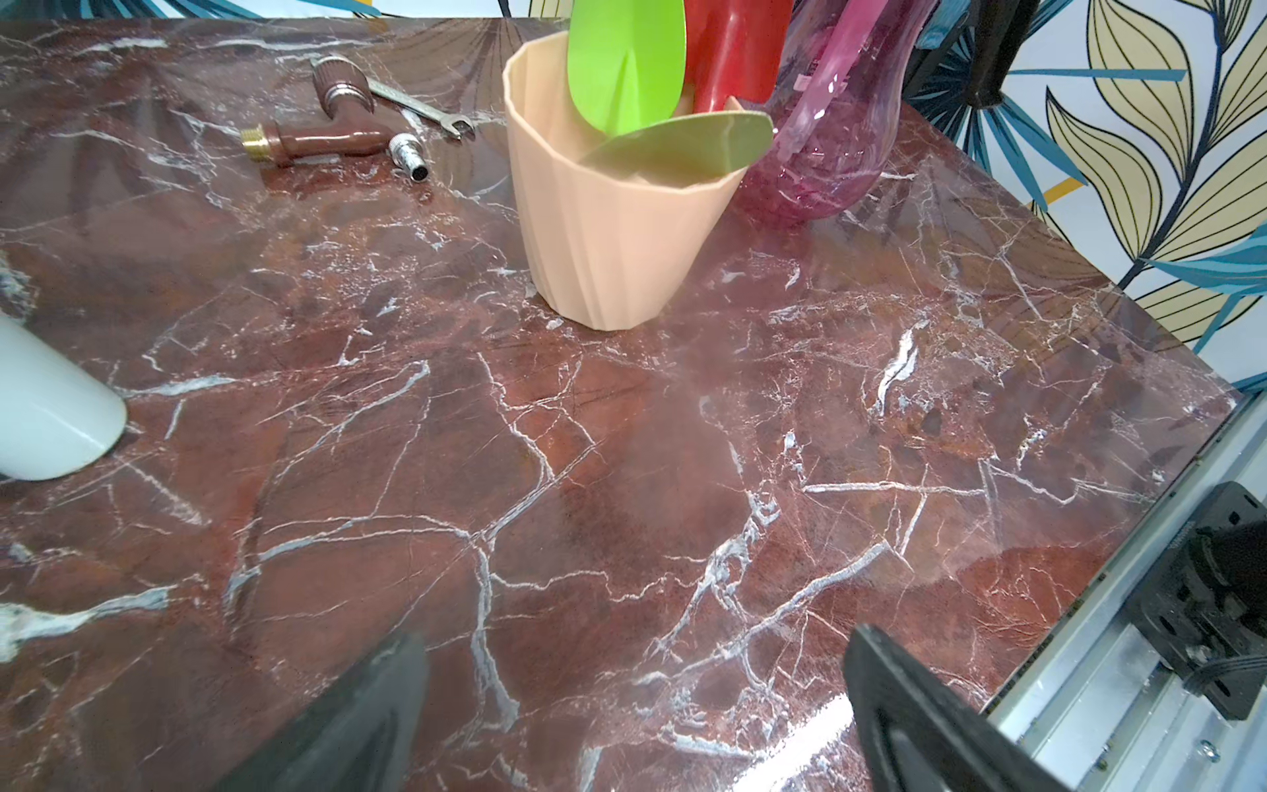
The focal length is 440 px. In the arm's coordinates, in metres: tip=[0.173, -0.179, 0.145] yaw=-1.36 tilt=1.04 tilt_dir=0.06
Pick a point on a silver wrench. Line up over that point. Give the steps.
Silver wrench: pixel (418, 107)
Where the gripper would land: (561, 669)
Error right in the image ≈ -0.155 m
Error up in the image ≈ 0.395 m
Image right, in the arm's axes = (cos(yaw), sin(yaw)) = (cos(-1.36), sin(-1.36)) = (0.209, -0.978)
Image up, in the arm's axes = (-sin(yaw), cos(yaw)) = (0.978, 0.209)
Move = error right × image right + error up × image up = -0.155 × (0.209, -0.978) + 0.395 × (0.978, 0.209) = (0.354, 0.234) m
New position = tip + move = (0.173, -0.179) + (0.354, 0.234) = (0.527, 0.055) m
Length of the move = √(0.354² + 0.234²) = 0.424 m
Lined up before moving (within 0.02 m)? 0.424 ≥ 0.02, so no
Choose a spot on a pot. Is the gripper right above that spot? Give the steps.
Pot: pixel (602, 240)
Where the gripper would land: (561, 669)
Error right in the image ≈ -0.002 m
Error up in the image ≈ 0.180 m
Image right, in the arm's axes = (cos(yaw), sin(yaw)) = (cos(-1.36), sin(-1.36)) = (0.209, -0.978)
Image up, in the arm's axes = (-sin(yaw), cos(yaw)) = (0.978, 0.209)
Move = error right × image right + error up × image up = -0.002 × (0.209, -0.978) + 0.180 × (0.978, 0.209) = (0.176, 0.040) m
New position = tip + move = (0.173, -0.179) + (0.176, 0.040) = (0.349, -0.139) m
Length of the move = √(0.176² + 0.040²) = 0.180 m
Lined up (within 0.02 m)? 0.180 ≥ 0.02, so no
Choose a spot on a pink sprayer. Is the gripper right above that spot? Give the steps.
Pink sprayer: pixel (829, 123)
Where the gripper would land: (561, 669)
Error right in the image ≈ 0.184 m
Error up in the image ≈ 0.364 m
Image right, in the arm's axes = (cos(yaw), sin(yaw)) = (cos(-1.36), sin(-1.36)) = (0.209, -0.978)
Image up, in the arm's axes = (-sin(yaw), cos(yaw)) = (0.978, 0.209)
Move = error right × image right + error up × image up = 0.184 × (0.209, -0.978) + 0.364 × (0.978, 0.209) = (0.394, -0.104) m
New position = tip + move = (0.173, -0.179) + (0.394, -0.104) = (0.567, -0.283) m
Length of the move = √(0.394² + (-0.104)²) = 0.407 m
Lined up (within 0.02 m)? 0.407 ≥ 0.02, so no
